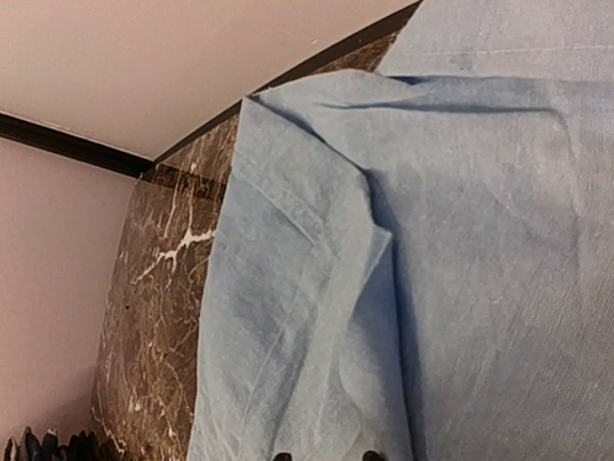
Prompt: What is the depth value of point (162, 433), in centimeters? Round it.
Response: ~24 cm

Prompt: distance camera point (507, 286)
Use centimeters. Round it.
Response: ~9 cm

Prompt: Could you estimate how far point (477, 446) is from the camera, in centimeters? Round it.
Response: ~8 cm

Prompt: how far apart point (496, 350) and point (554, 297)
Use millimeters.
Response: ~18 mm

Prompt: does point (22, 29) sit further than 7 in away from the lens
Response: yes

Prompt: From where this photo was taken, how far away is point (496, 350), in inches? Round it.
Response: ~3 in

